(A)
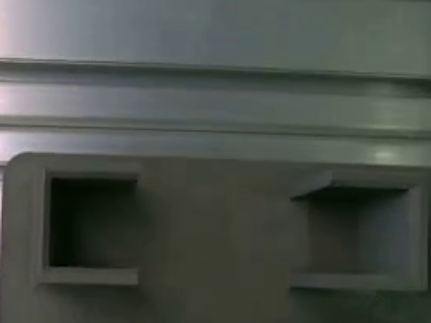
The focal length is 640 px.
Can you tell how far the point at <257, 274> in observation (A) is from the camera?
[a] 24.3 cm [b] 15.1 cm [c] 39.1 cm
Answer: [a]
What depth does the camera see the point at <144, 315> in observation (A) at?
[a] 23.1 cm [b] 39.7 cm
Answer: [a]
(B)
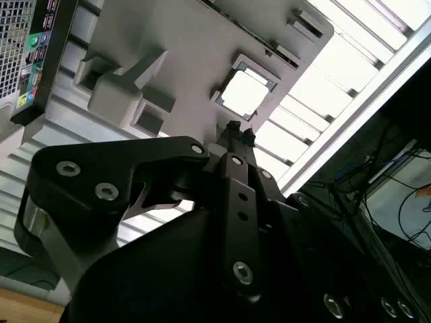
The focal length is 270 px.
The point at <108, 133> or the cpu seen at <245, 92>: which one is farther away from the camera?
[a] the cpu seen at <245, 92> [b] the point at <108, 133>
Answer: [b]
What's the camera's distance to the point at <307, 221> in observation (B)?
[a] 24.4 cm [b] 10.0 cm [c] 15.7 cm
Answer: [b]
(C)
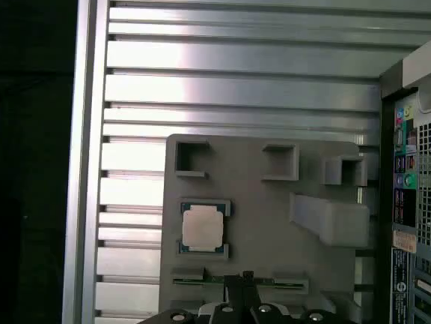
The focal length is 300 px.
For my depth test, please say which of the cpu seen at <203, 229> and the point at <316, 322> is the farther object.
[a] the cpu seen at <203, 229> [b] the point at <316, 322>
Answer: [a]
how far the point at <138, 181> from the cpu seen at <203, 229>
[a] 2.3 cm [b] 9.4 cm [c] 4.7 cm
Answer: [b]
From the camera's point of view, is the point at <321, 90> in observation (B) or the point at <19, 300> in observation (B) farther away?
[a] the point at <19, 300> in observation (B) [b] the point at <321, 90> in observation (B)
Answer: [a]
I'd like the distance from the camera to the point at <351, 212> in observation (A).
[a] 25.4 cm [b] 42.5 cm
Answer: [a]
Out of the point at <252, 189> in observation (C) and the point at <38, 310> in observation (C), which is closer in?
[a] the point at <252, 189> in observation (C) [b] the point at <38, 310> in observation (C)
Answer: [a]
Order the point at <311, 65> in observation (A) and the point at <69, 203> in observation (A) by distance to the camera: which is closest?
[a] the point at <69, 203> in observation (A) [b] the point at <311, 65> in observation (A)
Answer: [a]
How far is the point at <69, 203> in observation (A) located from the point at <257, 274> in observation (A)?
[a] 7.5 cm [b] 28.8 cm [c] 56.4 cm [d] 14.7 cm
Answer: [a]
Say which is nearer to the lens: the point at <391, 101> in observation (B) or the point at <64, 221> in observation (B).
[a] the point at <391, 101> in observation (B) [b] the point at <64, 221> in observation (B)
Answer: [b]
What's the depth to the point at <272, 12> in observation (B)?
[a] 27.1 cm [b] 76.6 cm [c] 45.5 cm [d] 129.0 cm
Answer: [a]
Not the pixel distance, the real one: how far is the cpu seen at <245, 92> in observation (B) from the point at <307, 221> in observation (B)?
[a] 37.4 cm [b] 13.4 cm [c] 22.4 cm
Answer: [c]
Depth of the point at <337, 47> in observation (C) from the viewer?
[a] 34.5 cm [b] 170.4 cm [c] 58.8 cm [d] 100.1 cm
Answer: [a]
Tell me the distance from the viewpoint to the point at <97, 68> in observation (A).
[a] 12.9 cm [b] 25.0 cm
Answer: [b]
